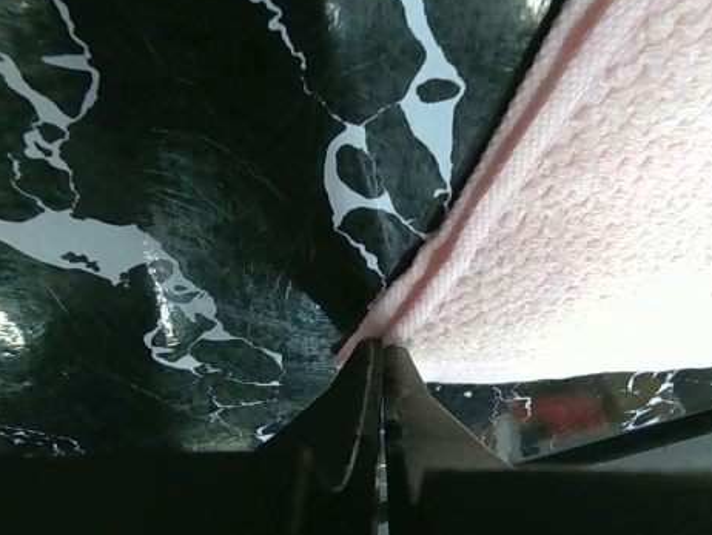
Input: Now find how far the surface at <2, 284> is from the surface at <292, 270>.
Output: 5.1 centimeters
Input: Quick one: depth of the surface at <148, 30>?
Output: 7.9 centimeters
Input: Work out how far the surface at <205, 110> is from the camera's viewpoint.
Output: 9.0 centimeters
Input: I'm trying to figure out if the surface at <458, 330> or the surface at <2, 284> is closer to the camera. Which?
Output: the surface at <2, 284>
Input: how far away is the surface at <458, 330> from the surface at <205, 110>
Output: 8.7 centimeters
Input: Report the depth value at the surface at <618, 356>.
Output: 19.4 centimeters
